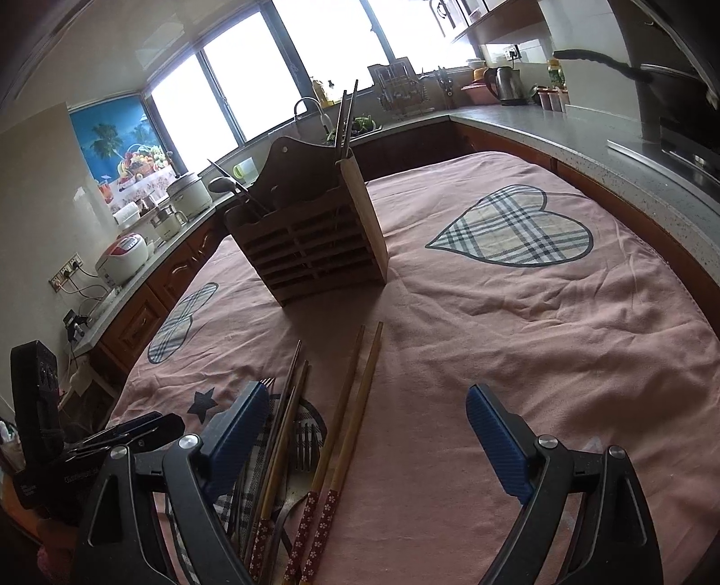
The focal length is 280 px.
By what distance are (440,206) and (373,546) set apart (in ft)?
1.377

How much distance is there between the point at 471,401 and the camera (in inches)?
4.26

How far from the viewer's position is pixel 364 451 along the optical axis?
0.167 metres

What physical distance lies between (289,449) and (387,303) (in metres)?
0.163

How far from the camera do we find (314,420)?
0.199 meters

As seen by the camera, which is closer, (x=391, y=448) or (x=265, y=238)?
(x=391, y=448)

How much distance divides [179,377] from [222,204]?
148.6 cm

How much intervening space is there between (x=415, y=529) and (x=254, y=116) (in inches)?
96.96

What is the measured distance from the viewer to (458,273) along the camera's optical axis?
0.266 m

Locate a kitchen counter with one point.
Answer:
(585,131)

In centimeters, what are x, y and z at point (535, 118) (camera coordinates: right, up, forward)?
(51.5, 58.0, 57.3)

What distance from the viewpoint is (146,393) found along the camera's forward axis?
12.22 inches

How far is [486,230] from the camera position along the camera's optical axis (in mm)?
304

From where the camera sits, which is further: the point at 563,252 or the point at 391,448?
the point at 563,252

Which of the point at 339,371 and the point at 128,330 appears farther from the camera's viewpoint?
the point at 128,330

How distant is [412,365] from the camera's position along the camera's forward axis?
20.5 centimetres

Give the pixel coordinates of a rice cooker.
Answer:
[123,256]

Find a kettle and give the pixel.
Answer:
(503,85)

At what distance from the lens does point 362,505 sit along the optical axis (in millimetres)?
139

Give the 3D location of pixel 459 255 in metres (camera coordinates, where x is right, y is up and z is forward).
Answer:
(0.103, 0.059, 0.289)
